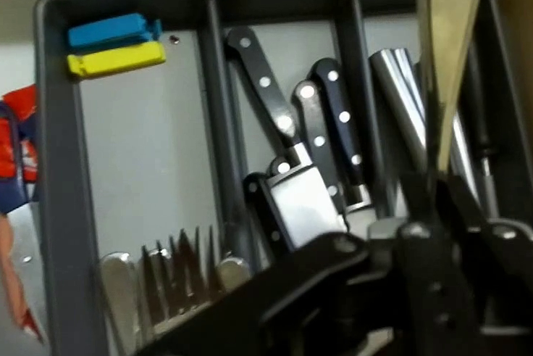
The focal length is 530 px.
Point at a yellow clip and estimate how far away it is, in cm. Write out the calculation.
Position in the image: (114, 60)
Opposite edges: (69, 67), (163, 52)
Apparent size = √((163 - 69)² + (67 - 52)²) = 95 px
Real size ≈ 6.4 cm
Depth = focal length · real size / apparent size = 530 · 6.4 / 95 = 35.7 cm
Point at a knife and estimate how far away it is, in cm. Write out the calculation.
Position in the image: (308, 100)
Opposite edges: (301, 81), (343, 211)
Apparent size = √((343 - 301)² + (211 - 81)²) = 137 px
Real size ≈ 10.5 cm
Depth = focal length · real size / apparent size = 530 · 10.5 / 137 = 40.6 cm
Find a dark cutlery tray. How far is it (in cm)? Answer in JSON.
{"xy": [204, 9], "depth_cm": 38.7}
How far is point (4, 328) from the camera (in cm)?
35.0
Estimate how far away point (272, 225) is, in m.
0.39
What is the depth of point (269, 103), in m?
0.40
